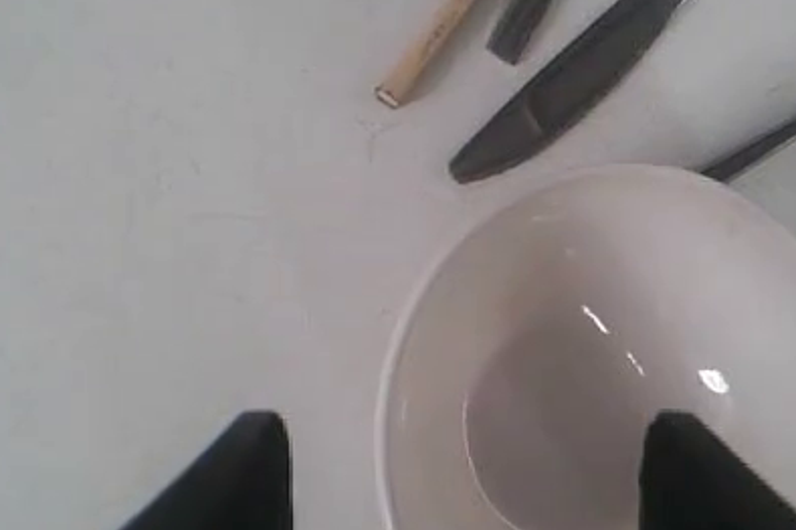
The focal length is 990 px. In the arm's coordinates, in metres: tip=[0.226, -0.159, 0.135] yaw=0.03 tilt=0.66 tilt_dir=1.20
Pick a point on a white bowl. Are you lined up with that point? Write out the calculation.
White bowl: at (631, 292)
Where the gripper would land if lowered vertically: (311, 475)
Error right in the image ≈ 0.074 m
Error up in the image ≈ 0.043 m
Image right, in the arm's axes = (cos(yaw), sin(yaw)) = (cos(0.03), sin(0.03)) = (1.000, 0.030)
Image up, in the arm's axes = (-sin(yaw), cos(yaw)) = (-0.030, 1.000)
Move = error right × image right + error up × image up = 0.074 × (1.000, 0.030) + 0.043 × (-0.030, 1.000) = (0.073, 0.045) m
New position = tip + move = (0.226, -0.159) + (0.073, 0.045) = (0.299, -0.114) m
Length of the move = √(0.073² + 0.045²) = 0.086 m
Lined up (within 0.02 m)? 0.086 ≥ 0.02, so no
